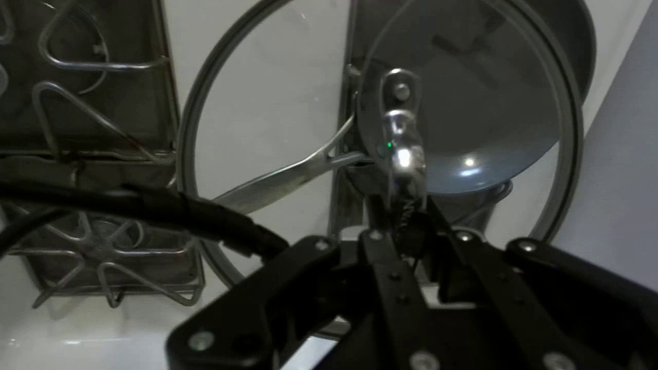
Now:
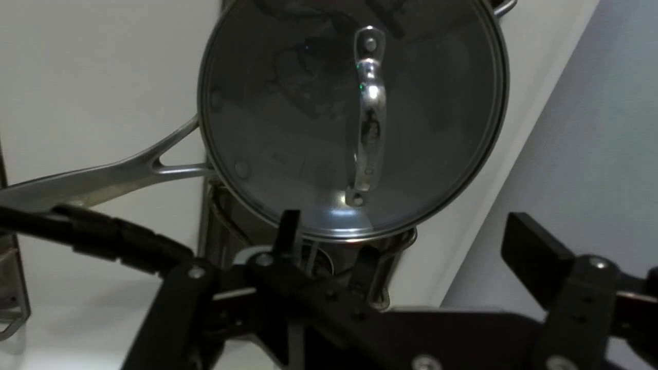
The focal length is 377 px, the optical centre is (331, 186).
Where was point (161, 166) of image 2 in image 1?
[331, 158]
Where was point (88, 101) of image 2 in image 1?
[249, 115]
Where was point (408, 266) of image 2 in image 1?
[502, 214]
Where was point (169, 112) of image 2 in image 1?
[308, 114]
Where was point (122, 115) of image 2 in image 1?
[273, 122]
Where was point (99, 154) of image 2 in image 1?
[256, 154]
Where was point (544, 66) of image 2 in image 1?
[623, 23]
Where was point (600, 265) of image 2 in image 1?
on the gripper
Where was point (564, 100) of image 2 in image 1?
[643, 50]
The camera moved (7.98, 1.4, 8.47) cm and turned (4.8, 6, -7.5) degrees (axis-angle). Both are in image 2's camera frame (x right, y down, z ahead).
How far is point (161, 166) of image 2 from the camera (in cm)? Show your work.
Same point in image 1: (331, 158)
Lens distortion: small
With the camera's turn undone = (331, 158) rotated by (-4.8, -6, 7.5) degrees = (293, 187)
Shift in x = 293 - 161 = 132 px
Pixels from centre = 293 - 331 = -38 px
Depth = (focal length * move right - pixels from centre * move ahead) / shift = (377 * 7.98 - (-38) * 8.47) / 132 = (3008.46 - (-321.86)) / 132 = 3330.32 / 132 = 25.2 cm
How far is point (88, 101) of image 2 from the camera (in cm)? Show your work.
Same point in image 1: (249, 115)
Lens distortion: small
With the camera's turn undone = (249, 115) rotated by (-4.8, -6, 7.5) degrees = (216, 133)
Shift in x = 216 - 88 = 128 px
Pixels from centre = 216 - 331 = -115 px
Depth = (focal length * move right - pixels from centre * move ahead) / shift = (377 * 7.98 - (-115) * 8.47) / 128 = (3008.46 - (-974.05)) / 128 = 3982.51 / 128 = 31.1 cm
